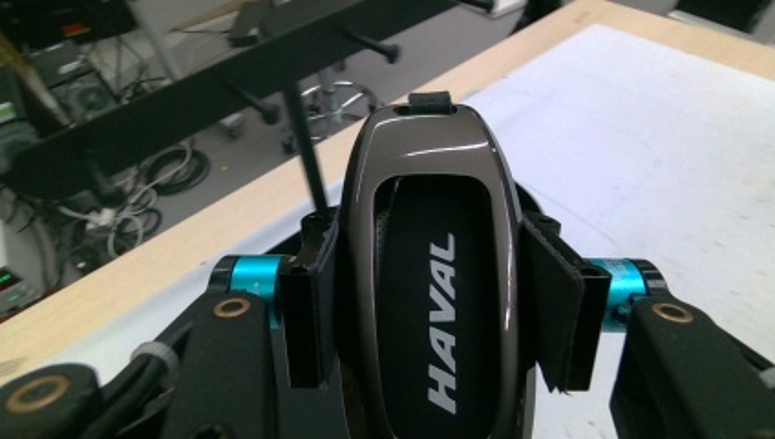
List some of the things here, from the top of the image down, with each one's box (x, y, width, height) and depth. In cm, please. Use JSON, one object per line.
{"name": "black metal rack", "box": [4, 0, 449, 199], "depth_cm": 19.5}
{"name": "black cable", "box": [80, 0, 68, 99], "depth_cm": 213.2}
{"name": "white paper sheet", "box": [466, 26, 309, 413], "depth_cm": 39.6}
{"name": "electronic device", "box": [29, 40, 88, 84], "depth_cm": 123.8}
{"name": "electronic device", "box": [0, 66, 62, 110], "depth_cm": 108.2}
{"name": "black cable", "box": [119, 77, 49, 25], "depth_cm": 172.1}
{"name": "office chair base", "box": [283, 80, 99, 72], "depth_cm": 147.8}
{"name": "black cable", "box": [144, 148, 66, 48], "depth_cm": 142.2}
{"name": "black cable", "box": [126, 188, 29, 24], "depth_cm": 134.1}
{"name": "black cable", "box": [139, 209, 24, 27], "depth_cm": 128.6}
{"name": "electronic device", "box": [0, 267, 42, 48], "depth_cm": 104.7}
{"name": "black cable", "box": [82, 355, 86, 84], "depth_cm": 5.7}

